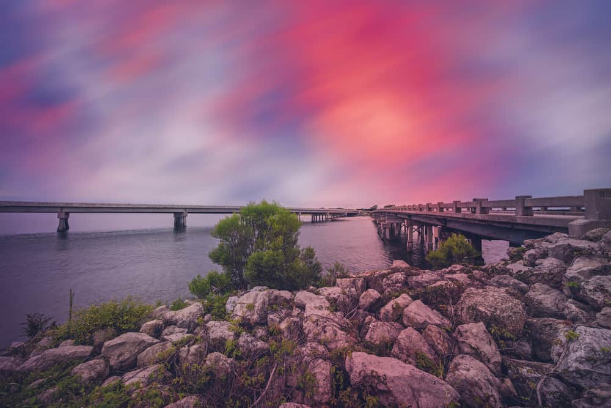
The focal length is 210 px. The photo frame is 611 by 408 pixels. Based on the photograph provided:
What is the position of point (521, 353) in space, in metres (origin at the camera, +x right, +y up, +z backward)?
(5.56, -3.84, -5.33)

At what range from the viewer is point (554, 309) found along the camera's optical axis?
6.09m

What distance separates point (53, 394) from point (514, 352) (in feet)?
39.3

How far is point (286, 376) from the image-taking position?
5820 millimetres

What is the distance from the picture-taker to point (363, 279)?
422 inches

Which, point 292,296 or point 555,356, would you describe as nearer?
point 555,356

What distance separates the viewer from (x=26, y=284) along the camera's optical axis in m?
21.8

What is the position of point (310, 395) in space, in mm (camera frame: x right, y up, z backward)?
(129, -4753, -5148)

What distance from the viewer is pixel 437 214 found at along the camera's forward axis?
23.9 meters

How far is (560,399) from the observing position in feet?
13.5

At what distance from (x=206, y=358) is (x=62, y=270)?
3505 cm

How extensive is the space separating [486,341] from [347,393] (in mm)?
3951

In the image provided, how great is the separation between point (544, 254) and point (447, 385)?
8.45 meters

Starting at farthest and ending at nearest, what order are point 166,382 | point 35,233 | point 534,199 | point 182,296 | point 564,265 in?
point 35,233
point 182,296
point 534,199
point 564,265
point 166,382

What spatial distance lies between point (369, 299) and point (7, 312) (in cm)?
2694

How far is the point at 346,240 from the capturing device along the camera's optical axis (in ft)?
167

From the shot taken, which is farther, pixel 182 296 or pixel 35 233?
pixel 35 233

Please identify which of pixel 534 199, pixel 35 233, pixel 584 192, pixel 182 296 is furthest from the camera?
pixel 35 233

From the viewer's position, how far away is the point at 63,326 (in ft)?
28.2

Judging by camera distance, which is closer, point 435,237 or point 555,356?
point 555,356

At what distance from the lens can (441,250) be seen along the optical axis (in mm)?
18828

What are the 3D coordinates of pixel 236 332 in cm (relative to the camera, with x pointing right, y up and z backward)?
(-247, -461, -745)

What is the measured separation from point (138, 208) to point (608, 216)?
93.2 meters
